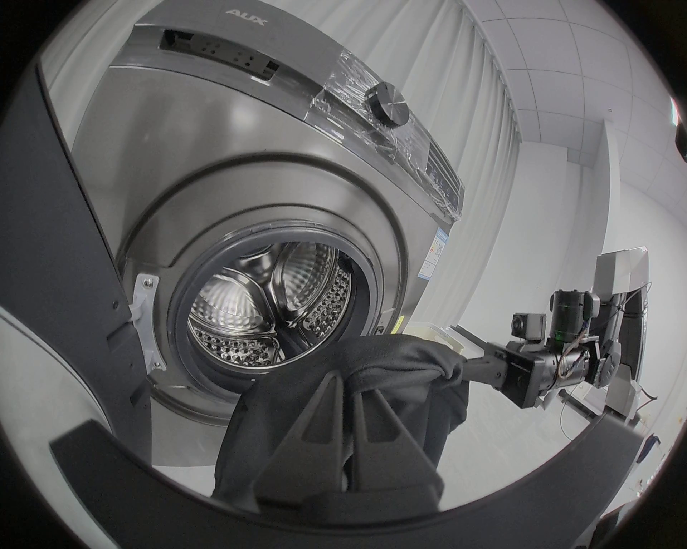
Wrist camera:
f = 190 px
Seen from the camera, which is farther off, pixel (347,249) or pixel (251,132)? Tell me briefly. Pixel (347,249), by depth.
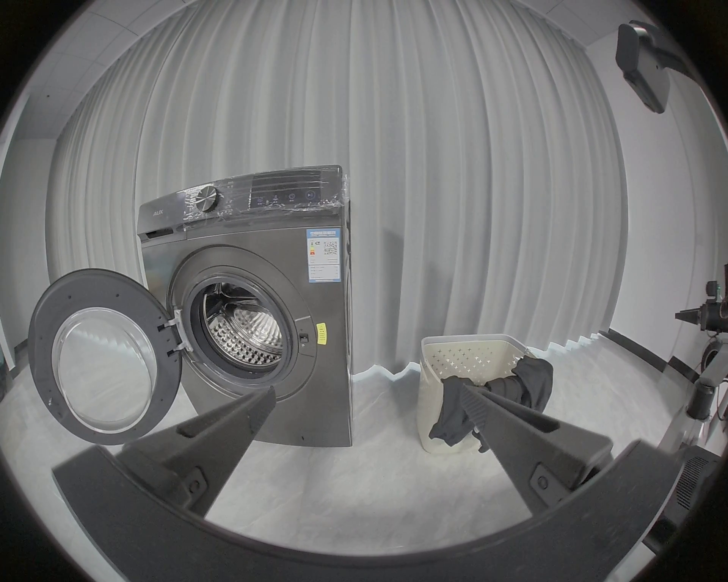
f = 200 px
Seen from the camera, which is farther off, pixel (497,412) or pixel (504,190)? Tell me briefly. Pixel (504,190), by depth.
